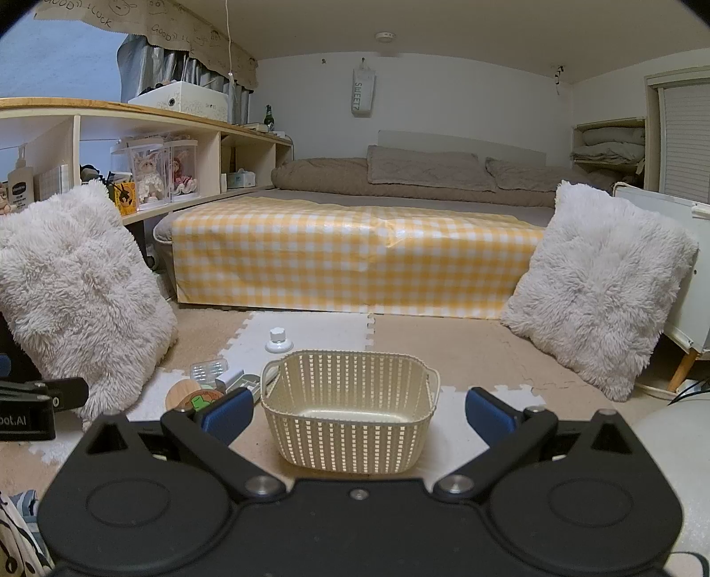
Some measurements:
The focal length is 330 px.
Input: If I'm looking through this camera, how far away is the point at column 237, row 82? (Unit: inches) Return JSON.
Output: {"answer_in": 62.6}
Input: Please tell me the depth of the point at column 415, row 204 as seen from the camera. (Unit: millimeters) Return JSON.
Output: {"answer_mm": 1656}
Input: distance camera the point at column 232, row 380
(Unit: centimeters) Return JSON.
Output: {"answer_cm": 48.7}
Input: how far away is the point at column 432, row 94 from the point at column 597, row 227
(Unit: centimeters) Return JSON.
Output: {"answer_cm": 181.0}
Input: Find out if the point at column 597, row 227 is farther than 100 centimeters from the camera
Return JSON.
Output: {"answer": false}
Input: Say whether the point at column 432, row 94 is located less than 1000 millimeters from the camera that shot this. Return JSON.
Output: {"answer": false}
